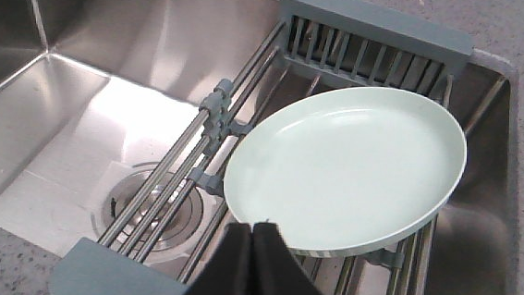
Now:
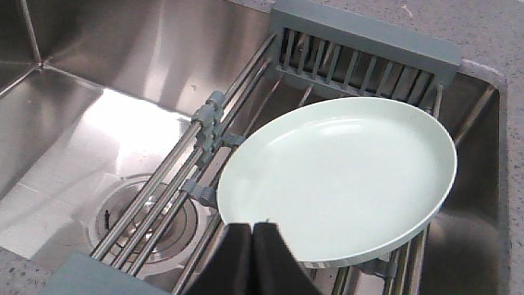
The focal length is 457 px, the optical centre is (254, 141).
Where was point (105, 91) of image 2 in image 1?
[112, 78]
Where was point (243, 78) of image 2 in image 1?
[251, 66]
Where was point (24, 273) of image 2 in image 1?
[32, 259]
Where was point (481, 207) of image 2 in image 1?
[489, 199]
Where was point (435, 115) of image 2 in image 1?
[445, 105]
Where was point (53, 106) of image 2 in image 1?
[59, 94]
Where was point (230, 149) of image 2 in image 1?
[237, 138]
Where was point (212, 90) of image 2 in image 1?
[220, 78]
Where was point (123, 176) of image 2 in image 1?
[130, 164]
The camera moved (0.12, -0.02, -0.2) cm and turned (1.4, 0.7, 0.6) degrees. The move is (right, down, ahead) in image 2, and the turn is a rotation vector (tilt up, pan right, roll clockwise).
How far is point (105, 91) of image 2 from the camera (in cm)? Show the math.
In image 1: (112, 78)
Lens distortion: small
Without the rotation = (112, 78) rotated by (-1.4, -0.7, -0.6) degrees = (106, 91)
Shift in x = 106 - 105 = 1 px, too small to triangulate
Estimated depth: about 67.7 cm
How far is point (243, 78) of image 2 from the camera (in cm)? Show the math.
In image 1: (251, 66)
Lens distortion: small
Without the rotation = (251, 66) rotated by (-1.4, -0.7, -0.6) degrees = (245, 77)
Shift in x = 245 - 243 = 2 px, too small to triangulate
Estimated depth: about 43.8 cm
